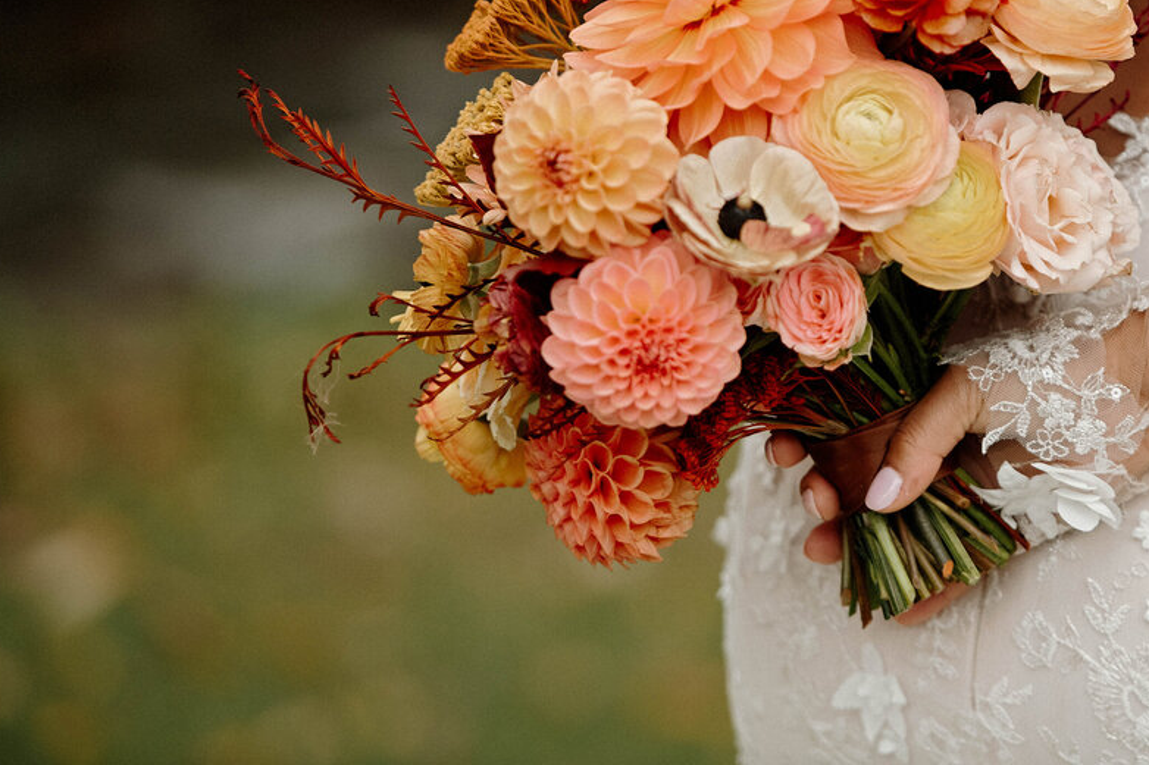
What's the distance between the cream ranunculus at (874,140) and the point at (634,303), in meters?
about 0.098 m
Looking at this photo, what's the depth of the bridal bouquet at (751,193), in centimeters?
about 70.5 cm
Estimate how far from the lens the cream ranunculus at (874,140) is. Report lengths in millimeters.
about 709 mm
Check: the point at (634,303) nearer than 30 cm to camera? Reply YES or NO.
NO
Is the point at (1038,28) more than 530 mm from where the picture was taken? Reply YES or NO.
YES
